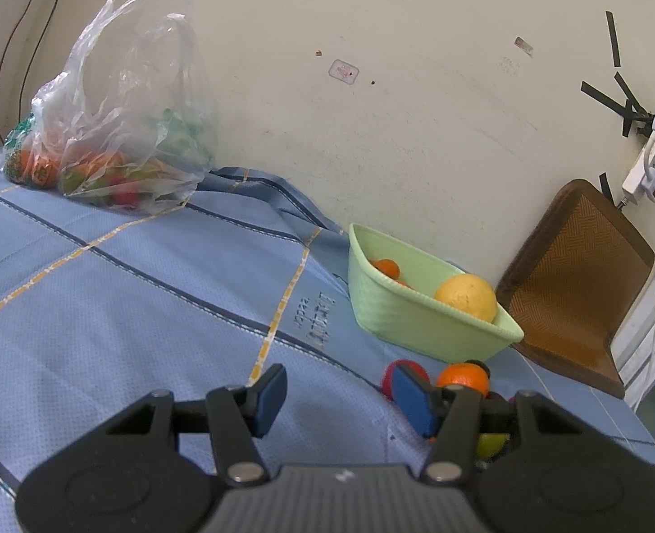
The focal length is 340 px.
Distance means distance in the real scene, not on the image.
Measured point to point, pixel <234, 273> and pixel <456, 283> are 20.1 centimeters apart.
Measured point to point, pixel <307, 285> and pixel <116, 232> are 17.3 centimeters apart.
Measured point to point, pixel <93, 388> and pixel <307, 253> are 24.4 centimeters apart.
